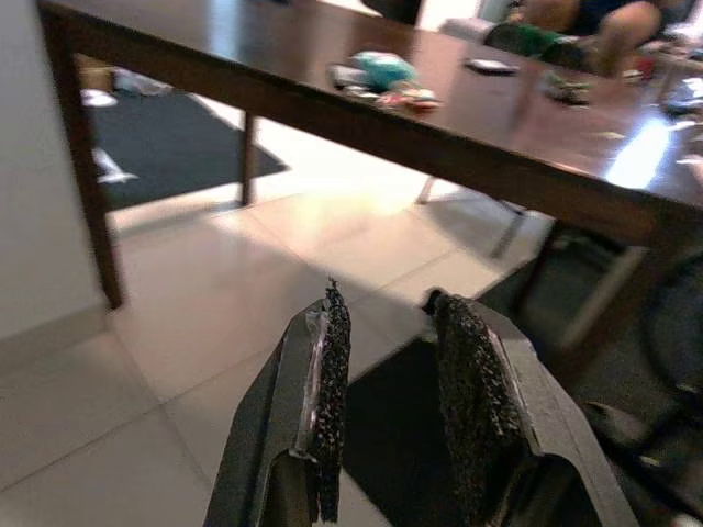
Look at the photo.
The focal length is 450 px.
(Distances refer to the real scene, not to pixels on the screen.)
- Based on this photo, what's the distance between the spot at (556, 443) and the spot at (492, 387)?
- 1.2cm
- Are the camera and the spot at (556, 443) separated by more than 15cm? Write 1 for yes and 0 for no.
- 0
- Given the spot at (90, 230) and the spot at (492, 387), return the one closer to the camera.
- the spot at (492, 387)
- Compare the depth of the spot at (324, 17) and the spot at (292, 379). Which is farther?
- the spot at (324, 17)
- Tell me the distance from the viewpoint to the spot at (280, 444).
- 6.6cm
